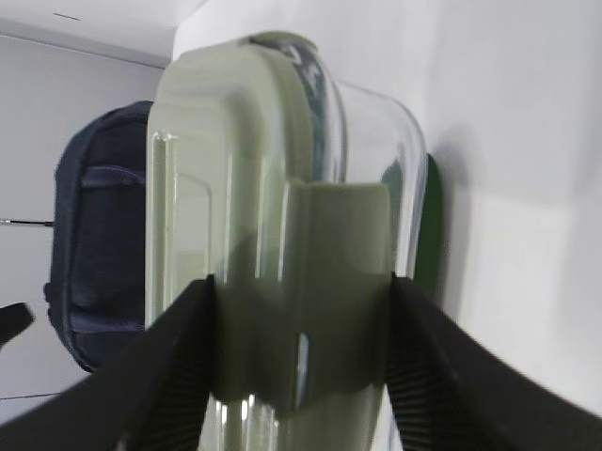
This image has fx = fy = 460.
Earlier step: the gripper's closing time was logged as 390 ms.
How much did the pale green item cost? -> Can't tell from the photo.
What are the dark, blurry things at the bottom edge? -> The gripper's fingers.
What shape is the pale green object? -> It is roughly a long box with rounded corners and edges.
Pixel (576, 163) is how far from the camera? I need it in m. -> 0.218 m.
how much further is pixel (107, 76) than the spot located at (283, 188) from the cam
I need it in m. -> 1.144 m.
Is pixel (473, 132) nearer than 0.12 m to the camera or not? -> No.
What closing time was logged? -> The logged closing time was 390 ms.
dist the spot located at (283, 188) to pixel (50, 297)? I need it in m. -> 0.375 m.
